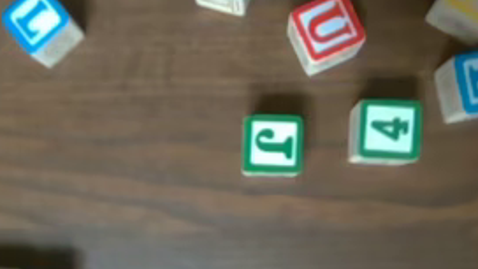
Is the width of the red-edged cube at <324, 25> smaller than 90 millimetres? (yes/no) yes
Which way should someone move the red-edged cube at <324, 25> so it appears centred left-to-right in the photo, with the camera unchanged? left
